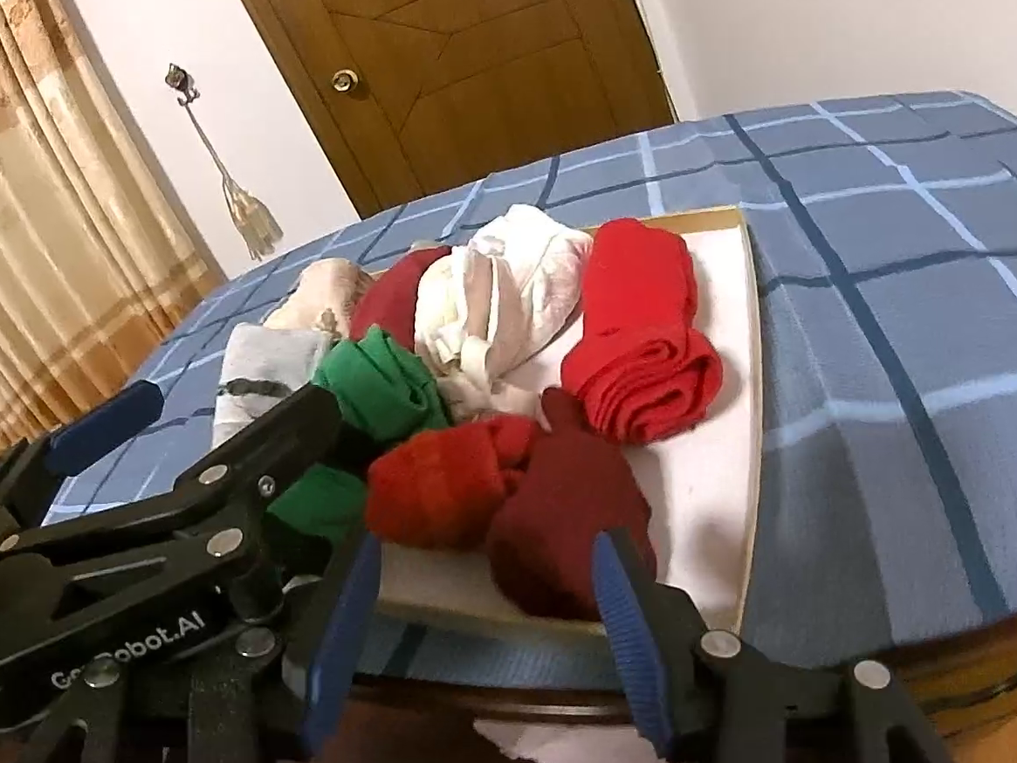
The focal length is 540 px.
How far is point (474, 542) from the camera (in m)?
0.189
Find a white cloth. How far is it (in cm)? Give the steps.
Pixel: (503, 293)
Endpoints: (420, 283), (553, 337)
Apparent size = √((553 - 420)² + (337 - 283)²) = 144 px
Real size ≈ 7.8 cm
Depth = focal length × real size / apparent size = 540 × 7.8 / 144 = 29.2 cm
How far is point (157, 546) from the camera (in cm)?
8.8
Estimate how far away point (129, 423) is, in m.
0.181
